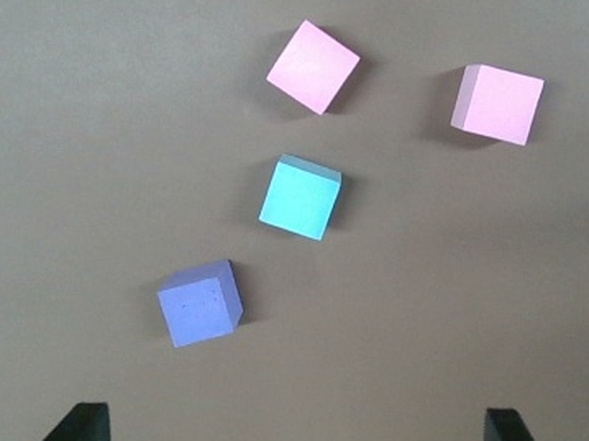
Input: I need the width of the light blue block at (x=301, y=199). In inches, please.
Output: 2.5 inches
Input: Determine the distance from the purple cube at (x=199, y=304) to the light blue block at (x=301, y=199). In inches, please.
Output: 5.6 inches
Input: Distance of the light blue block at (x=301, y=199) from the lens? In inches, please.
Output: 23.4 inches
